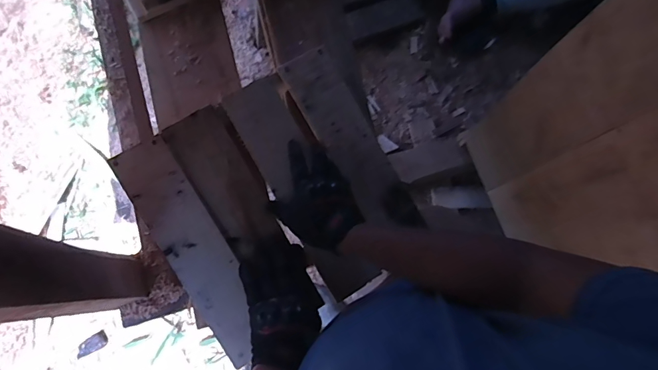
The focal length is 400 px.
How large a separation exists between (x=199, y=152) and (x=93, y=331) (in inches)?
58.78

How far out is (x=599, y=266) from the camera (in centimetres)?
38.9

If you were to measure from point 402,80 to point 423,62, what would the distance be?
10.5 cm

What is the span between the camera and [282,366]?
1.846 ft

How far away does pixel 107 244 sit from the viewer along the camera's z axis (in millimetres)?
1788

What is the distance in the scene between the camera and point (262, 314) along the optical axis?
594 mm

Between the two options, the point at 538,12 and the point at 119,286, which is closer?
the point at 119,286

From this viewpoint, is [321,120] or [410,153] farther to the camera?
[410,153]

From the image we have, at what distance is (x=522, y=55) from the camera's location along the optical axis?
5.243ft

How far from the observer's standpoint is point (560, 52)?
871mm

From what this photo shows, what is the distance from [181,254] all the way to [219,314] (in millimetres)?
111

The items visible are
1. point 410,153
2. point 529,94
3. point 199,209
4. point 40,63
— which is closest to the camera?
point 199,209

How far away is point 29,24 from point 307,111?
2235mm

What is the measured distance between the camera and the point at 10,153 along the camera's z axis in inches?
80.02

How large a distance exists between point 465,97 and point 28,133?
2.106 m

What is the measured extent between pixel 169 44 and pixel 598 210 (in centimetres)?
94.7

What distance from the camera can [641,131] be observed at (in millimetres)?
718

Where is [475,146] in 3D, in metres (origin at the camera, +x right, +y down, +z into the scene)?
(0.463, -0.123, 1.306)

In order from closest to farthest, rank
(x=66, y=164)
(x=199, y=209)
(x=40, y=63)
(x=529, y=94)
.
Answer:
1. (x=199, y=209)
2. (x=529, y=94)
3. (x=66, y=164)
4. (x=40, y=63)

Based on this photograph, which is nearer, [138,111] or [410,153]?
[138,111]

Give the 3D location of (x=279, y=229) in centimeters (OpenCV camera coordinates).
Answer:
(-8.1, 7.3, 66.3)

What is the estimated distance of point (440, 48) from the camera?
1.588m

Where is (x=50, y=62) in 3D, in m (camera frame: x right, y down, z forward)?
(-1.493, -0.655, 2.110)
